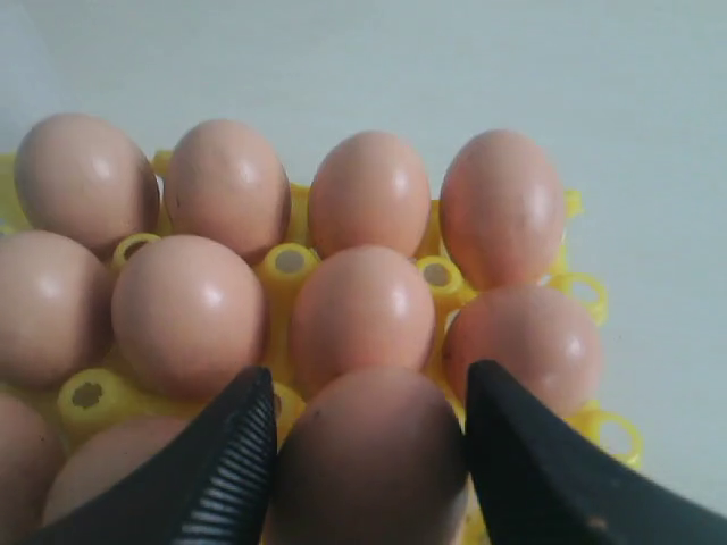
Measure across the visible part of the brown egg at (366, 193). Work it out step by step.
Real size ≈ 3.9 cm
Edges: (309, 193), (429, 193)
Size in pixels = 429 - 309 = 120 px
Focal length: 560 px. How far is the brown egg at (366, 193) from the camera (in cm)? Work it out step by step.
Distance from the camera = focal length * real size / size in pixels = 560 * 3.9 / 120 = 18.2 cm
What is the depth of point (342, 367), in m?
0.145
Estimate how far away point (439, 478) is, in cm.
10.2
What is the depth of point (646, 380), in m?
0.216
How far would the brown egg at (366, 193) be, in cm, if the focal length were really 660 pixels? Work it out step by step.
Distance from the camera = focal length * real size / size in pixels = 660 * 3.9 / 120 = 21.4 cm
